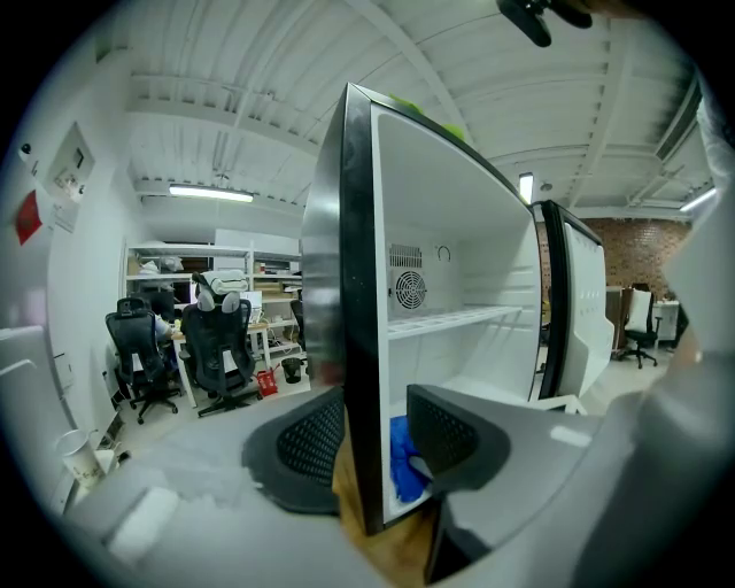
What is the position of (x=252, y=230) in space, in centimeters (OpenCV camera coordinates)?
(-261.6, -147.9, 312.4)

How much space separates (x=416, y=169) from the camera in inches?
6.80

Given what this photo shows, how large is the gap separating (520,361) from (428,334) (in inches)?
8.71

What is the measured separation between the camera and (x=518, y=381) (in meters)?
0.301

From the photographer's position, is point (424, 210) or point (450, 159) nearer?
point (450, 159)

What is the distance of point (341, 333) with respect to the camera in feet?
0.356

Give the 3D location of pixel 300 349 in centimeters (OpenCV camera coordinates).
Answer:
(-139.4, 95.9, 305.8)

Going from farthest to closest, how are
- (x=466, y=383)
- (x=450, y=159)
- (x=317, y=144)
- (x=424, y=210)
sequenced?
1. (x=317, y=144)
2. (x=466, y=383)
3. (x=424, y=210)
4. (x=450, y=159)

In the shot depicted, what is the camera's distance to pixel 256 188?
2349 mm

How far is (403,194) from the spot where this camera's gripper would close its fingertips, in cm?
23.9

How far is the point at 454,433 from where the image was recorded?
55 millimetres

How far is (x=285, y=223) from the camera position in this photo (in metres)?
3.299

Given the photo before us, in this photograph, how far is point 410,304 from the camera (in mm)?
363

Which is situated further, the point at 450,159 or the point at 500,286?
the point at 500,286

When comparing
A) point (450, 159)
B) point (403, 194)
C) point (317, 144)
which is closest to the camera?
point (450, 159)

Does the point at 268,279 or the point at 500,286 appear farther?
the point at 268,279

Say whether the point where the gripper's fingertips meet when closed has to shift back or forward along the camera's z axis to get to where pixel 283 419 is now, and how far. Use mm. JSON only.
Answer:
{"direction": "back", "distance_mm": 56}

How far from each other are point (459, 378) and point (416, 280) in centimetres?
31.2

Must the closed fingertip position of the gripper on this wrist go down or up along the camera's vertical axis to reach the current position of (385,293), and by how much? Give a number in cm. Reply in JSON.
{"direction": "up", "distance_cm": 5.7}

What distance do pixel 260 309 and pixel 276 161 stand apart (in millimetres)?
2060

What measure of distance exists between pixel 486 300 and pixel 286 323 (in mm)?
3255

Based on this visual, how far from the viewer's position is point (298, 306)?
2.517m

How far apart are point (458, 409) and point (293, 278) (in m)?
3.468

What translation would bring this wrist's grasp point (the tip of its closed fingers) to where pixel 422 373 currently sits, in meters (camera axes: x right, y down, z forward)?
(0.109, 0.130, 0.287)

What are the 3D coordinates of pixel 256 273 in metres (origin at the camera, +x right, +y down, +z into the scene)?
(-1.970, -0.423, 2.569)

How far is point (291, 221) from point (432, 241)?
148.09 inches

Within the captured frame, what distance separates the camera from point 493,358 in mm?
360
